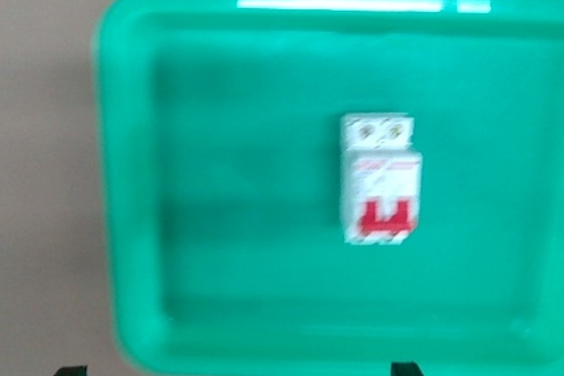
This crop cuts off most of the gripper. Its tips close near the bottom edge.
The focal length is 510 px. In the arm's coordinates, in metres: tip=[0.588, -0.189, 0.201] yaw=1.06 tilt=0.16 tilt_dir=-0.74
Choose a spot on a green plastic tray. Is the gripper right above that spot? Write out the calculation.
Green plastic tray: at (231, 85)
Where the gripper would land: (264, 193)
Offset right in the image ≈ -0.021 m
Offset up in the image ≈ 0.075 m
Image right, in the arm's axes = (cos(yaw), sin(yaw)) = (cos(1.06), sin(1.06)) = (0.489, 0.872)
Image up, in the arm's axes = (-sin(yaw), cos(yaw)) = (-0.872, 0.489)
Move = offset right × image right + offset up × image up = -0.021 × (0.489, 0.872) + 0.075 × (-0.872, 0.489) = (-0.076, 0.018) m
New position = tip + move = (0.588, -0.189) + (-0.076, 0.018) = (0.512, -0.171) m
Distance to move = √((-0.076)² + 0.018²) = 0.078 m
Lined up (within 0.02 m)? 0.078 ≥ 0.02, so no
